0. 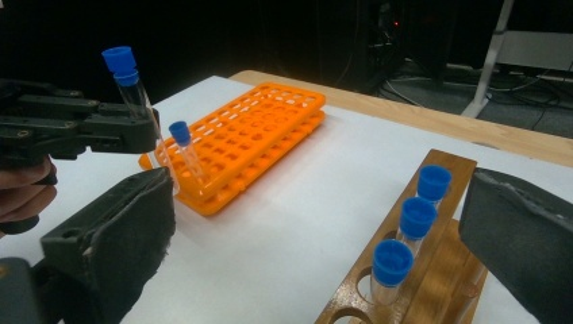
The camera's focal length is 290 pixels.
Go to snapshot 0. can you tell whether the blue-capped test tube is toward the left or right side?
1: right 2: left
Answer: 2
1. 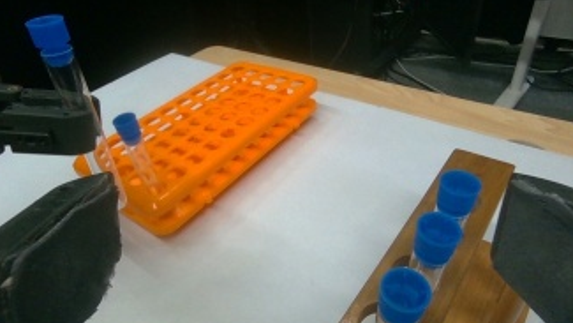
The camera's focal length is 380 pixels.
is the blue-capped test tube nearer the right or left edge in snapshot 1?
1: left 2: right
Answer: 1
